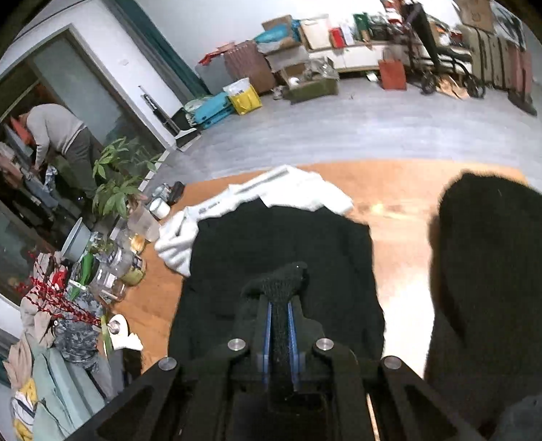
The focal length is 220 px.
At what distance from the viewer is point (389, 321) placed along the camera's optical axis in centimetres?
28.5

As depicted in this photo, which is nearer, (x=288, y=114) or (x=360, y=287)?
(x=360, y=287)

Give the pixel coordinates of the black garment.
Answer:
(280, 243)

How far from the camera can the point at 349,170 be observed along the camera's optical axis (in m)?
0.51

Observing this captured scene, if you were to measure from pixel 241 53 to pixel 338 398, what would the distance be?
8.939 ft

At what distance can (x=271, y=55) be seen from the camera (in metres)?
1.86

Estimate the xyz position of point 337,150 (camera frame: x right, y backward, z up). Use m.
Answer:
(0.393, -1.249, 0.423)

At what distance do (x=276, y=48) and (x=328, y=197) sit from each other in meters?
1.91

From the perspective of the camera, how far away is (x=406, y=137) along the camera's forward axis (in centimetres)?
108.5

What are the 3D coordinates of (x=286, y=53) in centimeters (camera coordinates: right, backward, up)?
(13.9, -164.2, 156.5)

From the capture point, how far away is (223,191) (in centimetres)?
66.1

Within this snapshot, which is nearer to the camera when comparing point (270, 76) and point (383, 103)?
point (383, 103)

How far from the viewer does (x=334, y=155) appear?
1.23 meters

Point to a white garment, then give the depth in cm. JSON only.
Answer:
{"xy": [294, 188], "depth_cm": 49.9}

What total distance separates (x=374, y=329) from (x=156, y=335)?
49.5 cm

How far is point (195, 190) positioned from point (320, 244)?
0.55 metres

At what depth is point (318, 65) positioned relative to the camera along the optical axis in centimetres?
160.5

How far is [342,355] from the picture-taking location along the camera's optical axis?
0.07 meters

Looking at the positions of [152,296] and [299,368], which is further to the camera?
[152,296]

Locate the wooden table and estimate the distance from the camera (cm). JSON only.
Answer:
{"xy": [399, 213], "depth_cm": 39.0}

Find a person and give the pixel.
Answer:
[60,134]
